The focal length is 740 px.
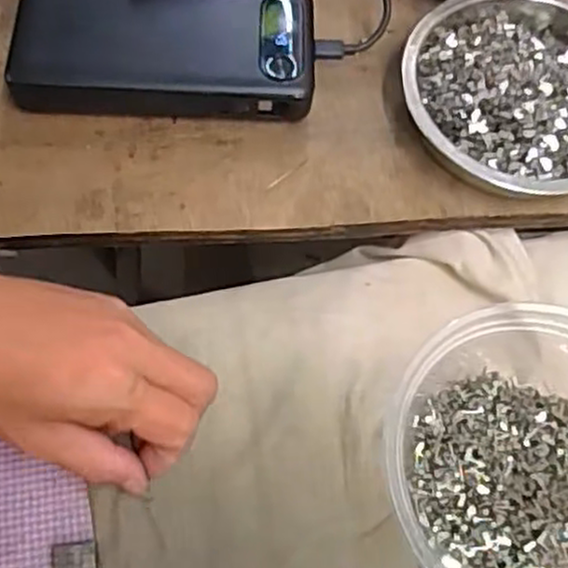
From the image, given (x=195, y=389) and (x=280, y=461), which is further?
(x=280, y=461)

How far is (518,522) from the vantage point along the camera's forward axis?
0.345 m

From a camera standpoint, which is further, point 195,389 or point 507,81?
point 507,81

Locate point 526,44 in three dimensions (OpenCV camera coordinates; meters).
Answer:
(0.130, -0.130, 0.403)

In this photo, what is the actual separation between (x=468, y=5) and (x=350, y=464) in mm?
251

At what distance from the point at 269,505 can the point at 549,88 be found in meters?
0.243

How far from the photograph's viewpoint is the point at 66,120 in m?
0.380

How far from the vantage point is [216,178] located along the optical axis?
0.372 m

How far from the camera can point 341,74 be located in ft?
1.329

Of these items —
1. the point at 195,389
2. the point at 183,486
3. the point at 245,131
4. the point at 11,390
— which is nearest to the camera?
the point at 11,390

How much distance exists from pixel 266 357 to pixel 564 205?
6.65 inches

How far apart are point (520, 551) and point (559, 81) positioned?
226mm

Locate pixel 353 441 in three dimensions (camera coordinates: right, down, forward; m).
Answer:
(0.032, 0.074, 0.353)

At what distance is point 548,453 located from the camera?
1.148ft

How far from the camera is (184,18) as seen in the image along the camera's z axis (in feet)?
1.256

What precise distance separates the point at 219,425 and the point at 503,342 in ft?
0.479

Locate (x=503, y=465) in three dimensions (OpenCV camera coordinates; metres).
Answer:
(0.099, 0.082, 0.347)

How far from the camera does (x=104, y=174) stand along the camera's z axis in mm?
370

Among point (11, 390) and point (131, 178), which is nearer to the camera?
point (11, 390)

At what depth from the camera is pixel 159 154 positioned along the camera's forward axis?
1.234 ft

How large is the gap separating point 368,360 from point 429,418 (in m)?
0.039

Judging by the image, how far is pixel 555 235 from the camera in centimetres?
42.2

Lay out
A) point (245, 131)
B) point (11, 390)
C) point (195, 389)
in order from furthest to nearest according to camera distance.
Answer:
point (245, 131), point (195, 389), point (11, 390)
